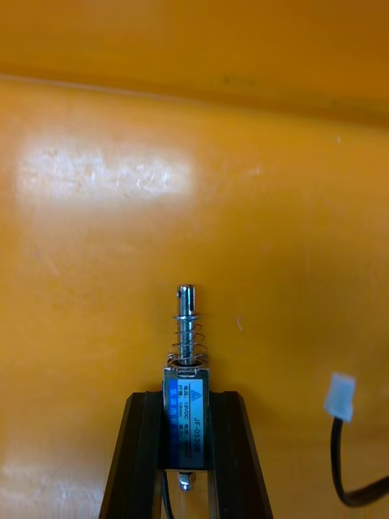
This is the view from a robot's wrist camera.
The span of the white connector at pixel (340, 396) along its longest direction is 0.6 inches.
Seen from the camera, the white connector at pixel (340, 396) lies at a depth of 4.0 inches.
